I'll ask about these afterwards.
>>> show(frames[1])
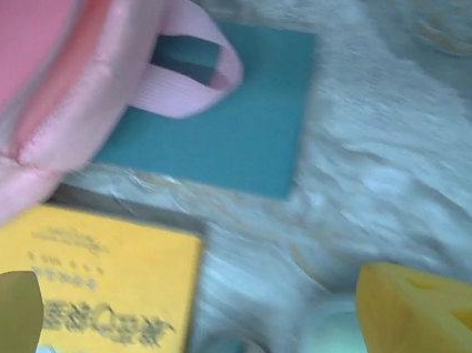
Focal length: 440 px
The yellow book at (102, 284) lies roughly 16.9 cm from the fingertips.
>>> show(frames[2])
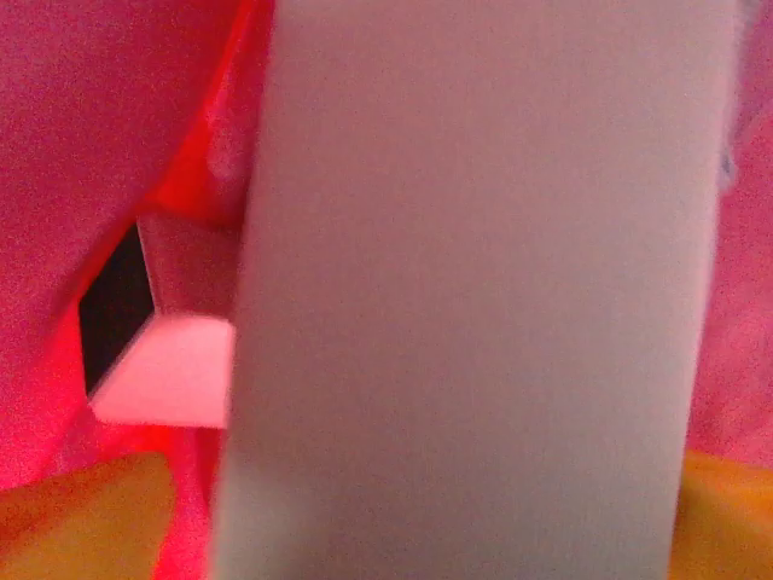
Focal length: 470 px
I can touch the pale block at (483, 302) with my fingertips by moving 1.3 cm right, 4.1 cm up and 0.7 cm back.
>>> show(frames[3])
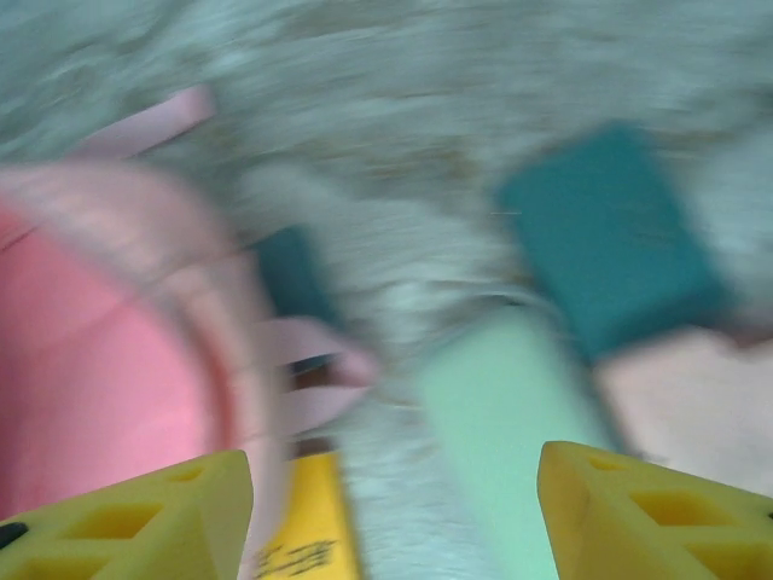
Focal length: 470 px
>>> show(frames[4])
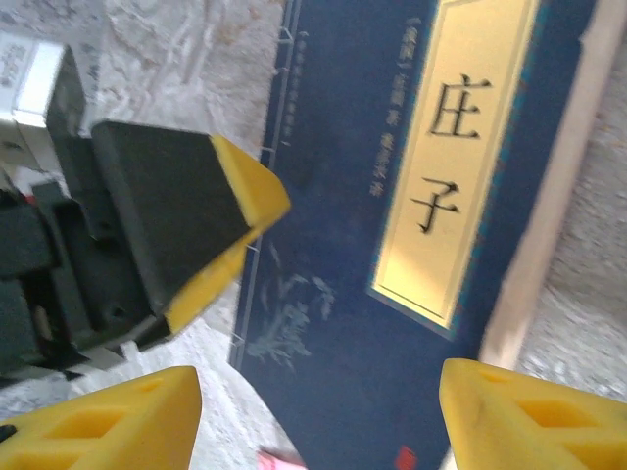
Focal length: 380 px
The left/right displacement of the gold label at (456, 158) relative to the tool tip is 4.4 cm right.
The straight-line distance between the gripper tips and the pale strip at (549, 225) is 8.0 cm.
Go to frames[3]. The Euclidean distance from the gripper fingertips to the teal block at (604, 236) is 18.6 cm.
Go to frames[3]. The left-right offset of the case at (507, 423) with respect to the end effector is 5.4 cm right.
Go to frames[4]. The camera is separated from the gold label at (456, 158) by 12.2 cm.
